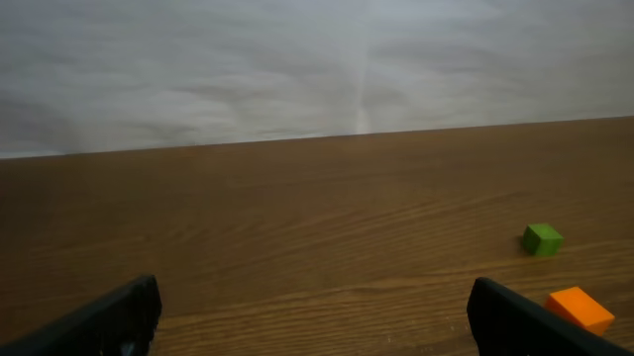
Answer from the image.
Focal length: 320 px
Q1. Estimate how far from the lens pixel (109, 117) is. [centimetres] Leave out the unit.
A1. 56.3

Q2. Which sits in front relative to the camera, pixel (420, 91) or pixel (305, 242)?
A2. pixel (305, 242)

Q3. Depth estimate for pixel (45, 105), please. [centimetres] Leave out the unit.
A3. 53.1

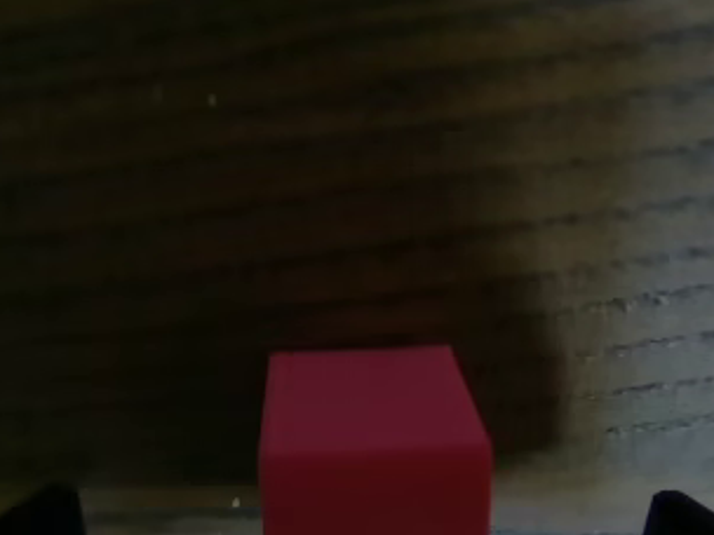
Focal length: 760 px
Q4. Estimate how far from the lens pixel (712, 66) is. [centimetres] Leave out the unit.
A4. 10.5

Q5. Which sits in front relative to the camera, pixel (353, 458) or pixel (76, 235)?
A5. pixel (353, 458)

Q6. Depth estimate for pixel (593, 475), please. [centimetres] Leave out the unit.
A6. 12.2

